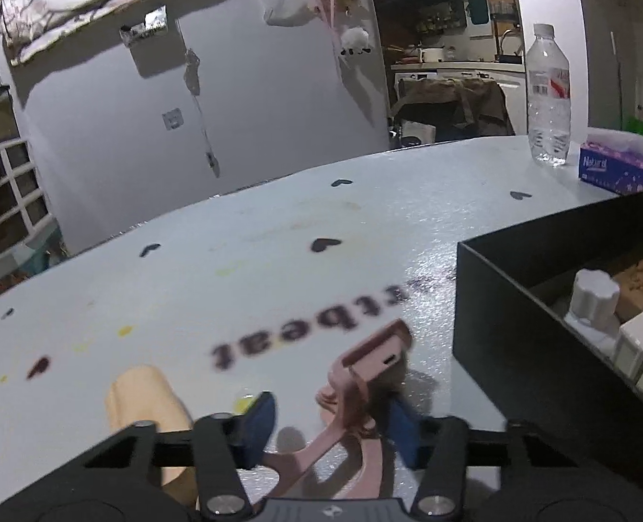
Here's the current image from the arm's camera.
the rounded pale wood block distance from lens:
159 mm.
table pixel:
284,265
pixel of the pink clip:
356,399
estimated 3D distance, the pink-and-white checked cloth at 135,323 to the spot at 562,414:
No pink-and-white checked cloth visible.
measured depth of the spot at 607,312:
149 mm.
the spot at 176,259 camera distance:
360 mm.
